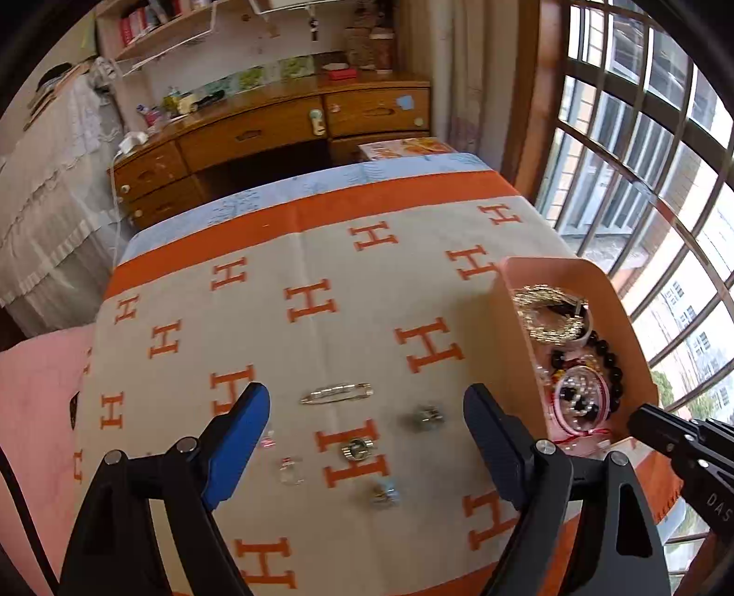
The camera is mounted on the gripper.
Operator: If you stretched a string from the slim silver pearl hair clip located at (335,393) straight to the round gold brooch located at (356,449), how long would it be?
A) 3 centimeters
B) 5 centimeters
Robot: B) 5 centimeters
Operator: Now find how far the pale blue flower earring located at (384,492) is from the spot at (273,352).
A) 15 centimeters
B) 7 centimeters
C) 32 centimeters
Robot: A) 15 centimeters
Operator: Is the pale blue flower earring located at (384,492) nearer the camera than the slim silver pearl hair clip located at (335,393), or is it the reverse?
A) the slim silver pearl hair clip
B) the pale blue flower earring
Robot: B) the pale blue flower earring
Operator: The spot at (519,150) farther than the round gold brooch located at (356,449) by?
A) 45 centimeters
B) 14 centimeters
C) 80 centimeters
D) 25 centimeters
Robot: A) 45 centimeters
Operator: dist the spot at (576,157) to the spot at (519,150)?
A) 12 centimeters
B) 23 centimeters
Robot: B) 23 centimeters
